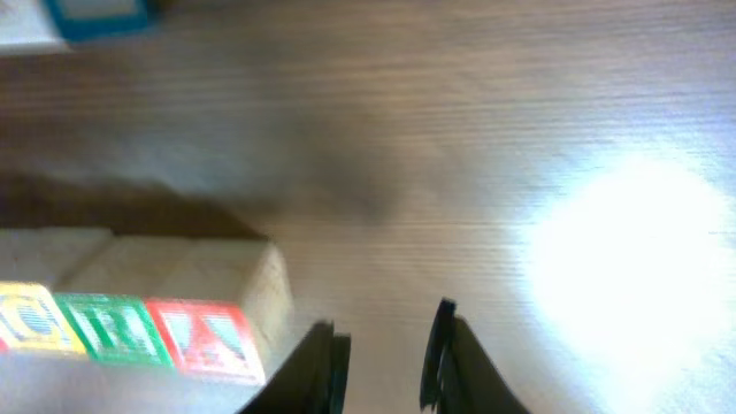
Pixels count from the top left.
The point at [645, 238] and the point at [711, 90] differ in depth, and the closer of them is the point at [711, 90].
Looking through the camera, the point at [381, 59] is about 3.6 inches away.
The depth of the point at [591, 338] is 5.1 inches.
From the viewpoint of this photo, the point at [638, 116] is 3.6 inches away.
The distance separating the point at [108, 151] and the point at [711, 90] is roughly 6.4 inches.
